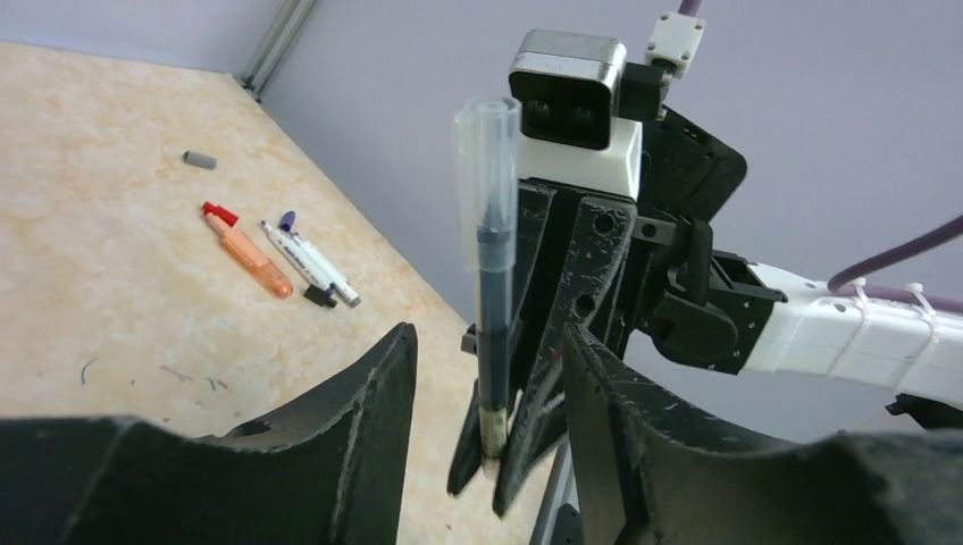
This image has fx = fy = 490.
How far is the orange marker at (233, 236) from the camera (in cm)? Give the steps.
Actual size ≈ 12.6 cm
Opposite edges: (206, 202), (284, 298)
Apparent size = √((284 − 206)² + (298 − 202)²) = 124 px
Depth = focal length × actual size / apparent size = 490 × 12.6 / 124 = 49.8 cm
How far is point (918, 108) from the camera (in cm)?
54.2
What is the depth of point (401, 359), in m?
0.118
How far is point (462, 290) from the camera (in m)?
0.769
